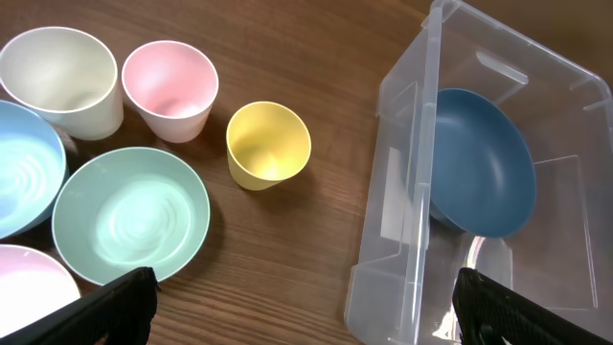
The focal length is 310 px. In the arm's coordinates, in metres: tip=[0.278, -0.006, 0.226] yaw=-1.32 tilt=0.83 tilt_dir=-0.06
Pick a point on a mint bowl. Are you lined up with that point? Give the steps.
Mint bowl: pixel (129, 216)
Spot straight below the gripper: (229, 277)
Gap right in the picture ≈ -0.099 m
Gap up in the picture ≈ 0.054 m
Picture right, in the arm's axes = (cos(yaw), sin(yaw)) = (cos(-1.32), sin(-1.32)) = (0.248, -0.969)
Picture up, in the arm's axes = (-sin(yaw), cos(yaw)) = (0.969, 0.248)
Move = gap right · picture right + gap up · picture up = -0.099 · (0.248, -0.969) + 0.054 · (0.969, 0.248) = (0.028, 0.109) m
New position = tip + move = (0.278, -0.006) + (0.028, 0.109) = (0.306, 0.103) m
Length of the move = √(0.028² + 0.109²) = 0.113 m
Lined up (within 0.02 m)? 0.113 ≥ 0.02, so no
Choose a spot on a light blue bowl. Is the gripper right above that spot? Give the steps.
Light blue bowl: pixel (19, 168)
Spot straight below the gripper: (229, 277)
Gap right in the picture ≈ -0.195 m
Gap up in the picture ≈ 0.092 m
Picture right, in the arm's axes = (cos(yaw), sin(yaw)) = (cos(-1.32), sin(-1.32)) = (0.248, -0.969)
Picture up, in the arm's axes = (-sin(yaw), cos(yaw)) = (0.969, 0.248)
Move = gap right · picture right + gap up · picture up = -0.195 · (0.248, -0.969) + 0.092 · (0.969, 0.248) = (0.041, 0.212) m
New position = tip + move = (0.278, -0.006) + (0.041, 0.212) = (0.319, 0.206) m
Length of the move = √(0.041² + 0.212²) = 0.216 m
Lined up (within 0.02 m)? 0.216 ≥ 0.02, so no
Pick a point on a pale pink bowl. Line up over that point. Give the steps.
Pale pink bowl: pixel (28, 287)
Spot straight below the gripper: (229, 277)
Gap right in the picture ≈ -0.164 m
Gap up in the picture ≈ -0.009 m
Picture right, in the arm's axes = (cos(yaw), sin(yaw)) = (cos(-1.32), sin(-1.32)) = (0.248, -0.969)
Picture up, in the arm's axes = (-sin(yaw), cos(yaw)) = (0.969, 0.248)
Move = gap right · picture right + gap up · picture up = -0.164 · (0.248, -0.969) + (-0.009) · (0.969, 0.248) = (-0.049, 0.157) m
New position = tip + move = (0.278, -0.006) + (-0.049, 0.157) = (0.229, 0.151) m
Length of the move = √((-0.049)² + 0.157²) = 0.164 m
Already lined up (within 0.02 m)? 0.164 ≥ 0.02, so no
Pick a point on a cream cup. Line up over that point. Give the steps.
Cream cup: pixel (62, 78)
Spot straight below the gripper: (229, 277)
Gap right in the picture ≈ -0.169 m
Gap up in the picture ≈ 0.171 m
Picture right, in the arm's axes = (cos(yaw), sin(yaw)) = (cos(-1.32), sin(-1.32)) = (0.248, -0.969)
Picture up, in the arm's axes = (-sin(yaw), cos(yaw)) = (0.969, 0.248)
Move = gap right · picture right + gap up · picture up = -0.169 · (0.248, -0.969) + 0.171 · (0.969, 0.248) = (0.124, 0.206) m
New position = tip + move = (0.278, -0.006) + (0.124, 0.206) = (0.402, 0.200) m
Length of the move = √(0.124² + 0.206²) = 0.240 m
Already lined up (within 0.02 m)? 0.240 ≥ 0.02, so no
